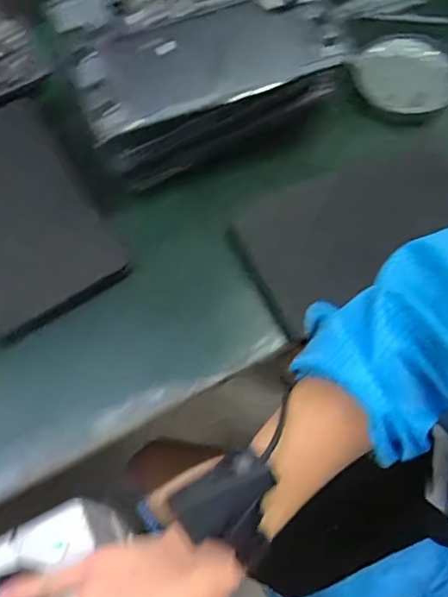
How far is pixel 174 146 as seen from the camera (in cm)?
54.4

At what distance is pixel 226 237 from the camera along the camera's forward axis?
559 mm

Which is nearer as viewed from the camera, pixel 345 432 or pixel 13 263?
pixel 345 432

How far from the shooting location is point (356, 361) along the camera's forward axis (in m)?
0.368

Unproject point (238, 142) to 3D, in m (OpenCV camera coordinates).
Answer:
(0.015, -0.162, 0.570)

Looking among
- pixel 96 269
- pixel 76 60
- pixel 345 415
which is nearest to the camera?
pixel 345 415

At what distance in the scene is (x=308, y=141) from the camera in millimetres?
600

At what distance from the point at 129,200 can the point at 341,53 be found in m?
0.259

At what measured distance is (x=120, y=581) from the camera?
0.356 metres

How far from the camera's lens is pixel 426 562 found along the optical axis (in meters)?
0.536

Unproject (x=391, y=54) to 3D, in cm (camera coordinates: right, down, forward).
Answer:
(19.6, -28.4, 64.2)

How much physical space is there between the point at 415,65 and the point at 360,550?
1.797ft

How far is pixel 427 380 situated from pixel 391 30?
493 millimetres

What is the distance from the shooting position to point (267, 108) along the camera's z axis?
543mm

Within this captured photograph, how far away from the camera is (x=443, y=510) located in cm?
54.6

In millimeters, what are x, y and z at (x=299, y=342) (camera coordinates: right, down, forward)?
(71, 42, 514)

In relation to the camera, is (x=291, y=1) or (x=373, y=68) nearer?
(x=291, y=1)

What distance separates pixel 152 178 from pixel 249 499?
0.355 m

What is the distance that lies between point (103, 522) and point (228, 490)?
333mm

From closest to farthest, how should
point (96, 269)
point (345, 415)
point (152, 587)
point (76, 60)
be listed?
point (152, 587) < point (345, 415) < point (76, 60) < point (96, 269)

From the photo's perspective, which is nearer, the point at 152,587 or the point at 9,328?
the point at 152,587

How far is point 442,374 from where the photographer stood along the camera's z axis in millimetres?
369

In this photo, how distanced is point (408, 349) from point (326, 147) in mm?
316
